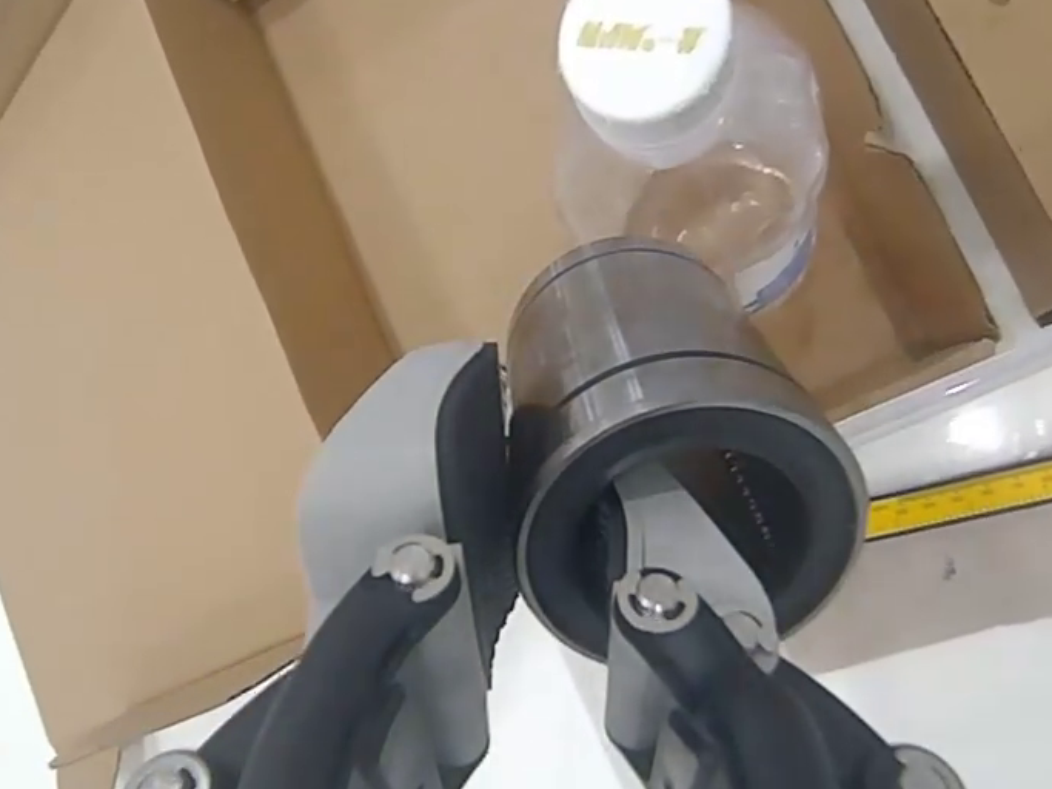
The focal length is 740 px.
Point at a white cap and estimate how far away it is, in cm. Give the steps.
Pixel: (650, 25)
Opposite edges: (563, 17), (720, 76)
Apparent span = sqrt((720 - 563)^2 + (76 - 17)^2) = 168 px
Real span ≈ 2.9 cm
Depth = focal length * real span / apparent span = 740 * 2.9 / 168 = 12.8 cm
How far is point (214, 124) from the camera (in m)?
0.300
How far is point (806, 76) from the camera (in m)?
0.158
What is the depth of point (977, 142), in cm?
22.7
